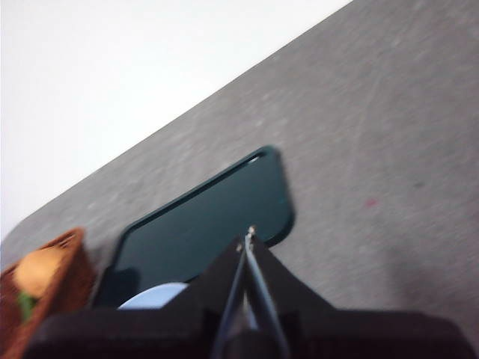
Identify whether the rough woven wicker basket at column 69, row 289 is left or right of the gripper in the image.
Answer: left
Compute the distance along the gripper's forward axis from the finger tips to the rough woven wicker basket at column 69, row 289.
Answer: approximately 21.8 cm
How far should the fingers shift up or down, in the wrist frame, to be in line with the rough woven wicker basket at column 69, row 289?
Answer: down by 19.2 cm
